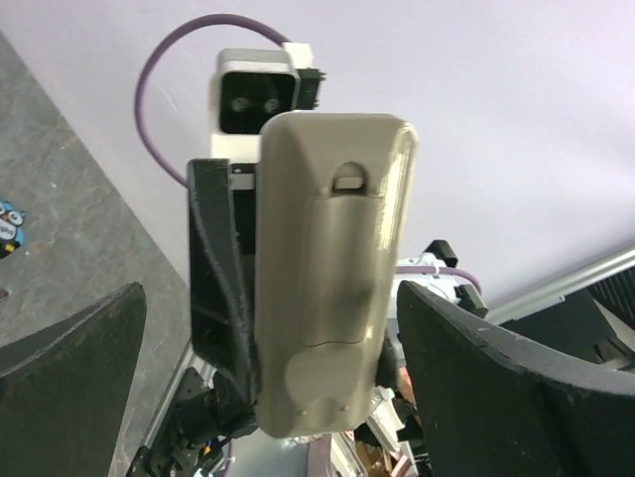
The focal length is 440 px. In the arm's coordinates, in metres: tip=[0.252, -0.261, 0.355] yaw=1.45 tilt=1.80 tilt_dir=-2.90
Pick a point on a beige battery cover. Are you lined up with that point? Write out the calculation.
Beige battery cover: pixel (335, 168)
Going straight down, the gripper lands at: (269, 290)
Error right in the image ≈ -0.024 m (measured in the arm's xy plane; from this camera angle, the point appears right of the landing spot)
Error up in the image ≈ 0.000 m
Image right, in the arm's axes = (cos(yaw), sin(yaw)) = (cos(1.45), sin(1.45)) = (0.121, 0.993)
Image up, in the arm's axes = (-sin(yaw), cos(yaw)) = (-0.993, 0.121)
Move = error right × image right + error up × image up = -0.024 × (0.121, 0.993) + 0.000 × (-0.993, 0.121) = (-0.003, -0.024) m
Target = tip + move = (0.252, -0.261) + (-0.003, -0.024) = (0.249, -0.285) m
Length of the move = √((-0.003)² + (-0.024)²) = 0.024 m
Lined up (within 0.02 m)? 0.024 ≥ 0.02, so no
